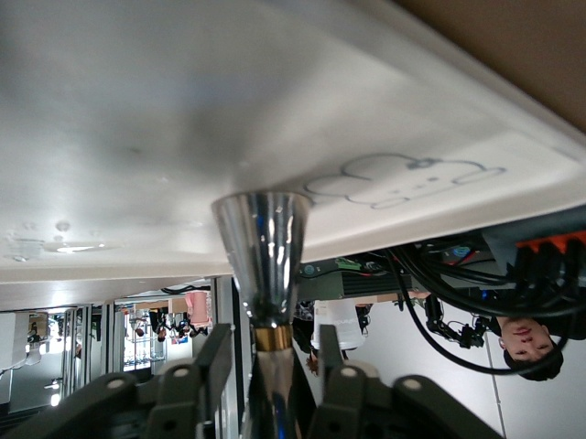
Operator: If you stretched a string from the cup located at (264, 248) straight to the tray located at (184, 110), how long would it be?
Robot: about 0.073 meters
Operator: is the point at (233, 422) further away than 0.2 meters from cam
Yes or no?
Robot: yes
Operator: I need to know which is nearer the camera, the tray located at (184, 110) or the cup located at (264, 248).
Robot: the tray
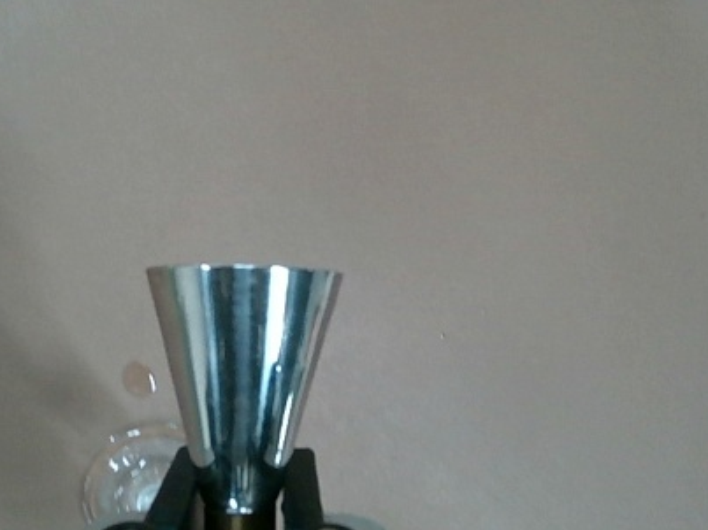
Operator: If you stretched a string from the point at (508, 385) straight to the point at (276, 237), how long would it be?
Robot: about 0.165 meters
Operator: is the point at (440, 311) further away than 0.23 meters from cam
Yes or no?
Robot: yes
